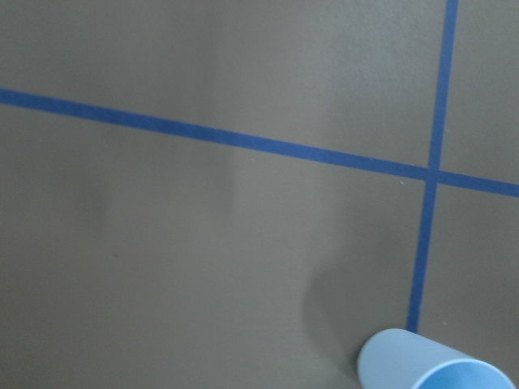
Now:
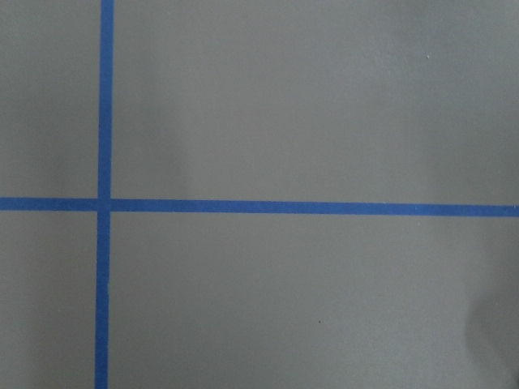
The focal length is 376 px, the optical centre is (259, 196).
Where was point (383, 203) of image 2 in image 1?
[215, 129]
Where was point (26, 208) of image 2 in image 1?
out of view
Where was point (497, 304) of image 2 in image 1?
[335, 268]
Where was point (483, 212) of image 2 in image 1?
[333, 160]
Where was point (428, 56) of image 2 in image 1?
out of view
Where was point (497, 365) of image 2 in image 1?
[326, 339]
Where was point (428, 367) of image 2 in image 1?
[242, 329]
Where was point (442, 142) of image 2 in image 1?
[296, 71]
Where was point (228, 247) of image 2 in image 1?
[14, 150]
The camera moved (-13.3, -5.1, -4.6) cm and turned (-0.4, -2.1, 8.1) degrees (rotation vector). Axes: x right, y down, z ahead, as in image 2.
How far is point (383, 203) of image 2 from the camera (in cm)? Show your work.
Same point in image 1: (215, 129)
Lens distortion: small
With the camera's turn undone = (215, 129) rotated by (0.4, 2.1, -8.1) degrees = (220, 132)
Parallax in x = 220 - 383 = -163 px
Pixels from centre = 220 - 259 = -39 px
Depth = (focal length * move right - pixels from centre * move ahead) / parallax = (376 * (-13.3) - (-39) * (-4.6)) / (-163) = (-5000.8 - 179.4) / (-163) = -5180.2 / (-163) = 31.8 cm
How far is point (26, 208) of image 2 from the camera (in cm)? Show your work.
Same point in image 1: out of view, so can't triangulate
Depth by eye ≈ 28.9 cm
